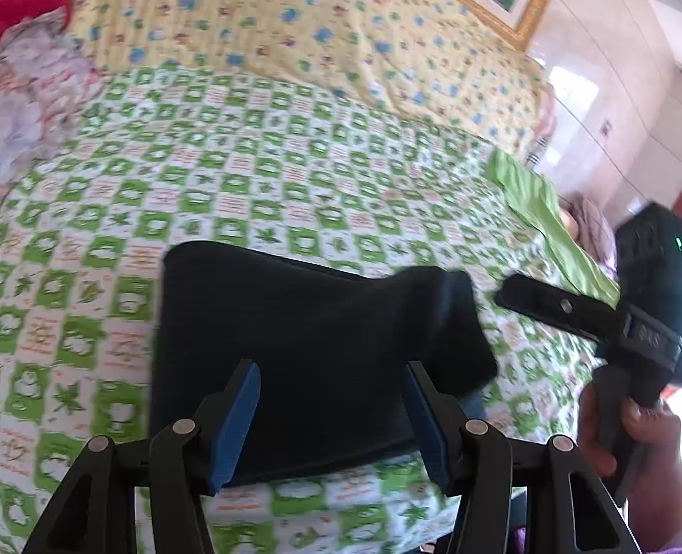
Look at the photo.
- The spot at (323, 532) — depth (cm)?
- ~16.0 cm
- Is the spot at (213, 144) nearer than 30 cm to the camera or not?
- no
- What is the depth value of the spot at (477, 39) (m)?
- ~0.679 m
